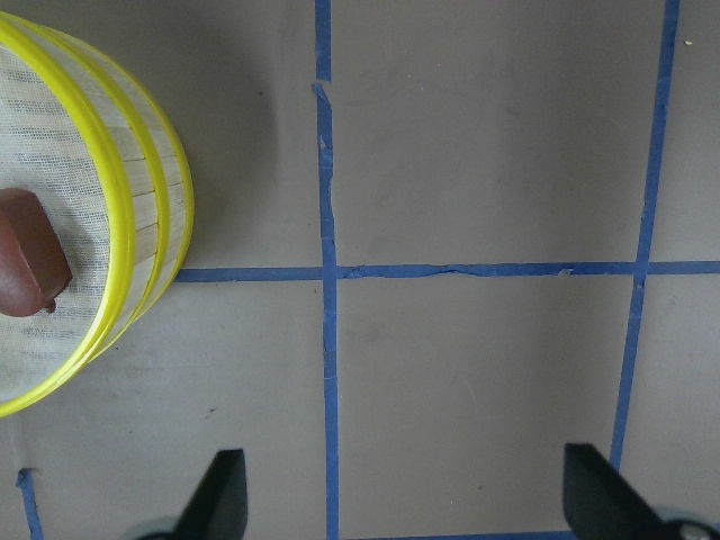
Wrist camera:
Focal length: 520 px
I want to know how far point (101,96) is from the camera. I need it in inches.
10.4 inches.
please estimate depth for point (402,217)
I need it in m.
0.377 metres.
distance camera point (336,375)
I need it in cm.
40.6 centimetres.
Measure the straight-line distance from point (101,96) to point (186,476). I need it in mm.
300 millimetres.
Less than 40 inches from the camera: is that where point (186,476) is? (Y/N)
Y.
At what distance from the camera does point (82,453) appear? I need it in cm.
41.3 centimetres.
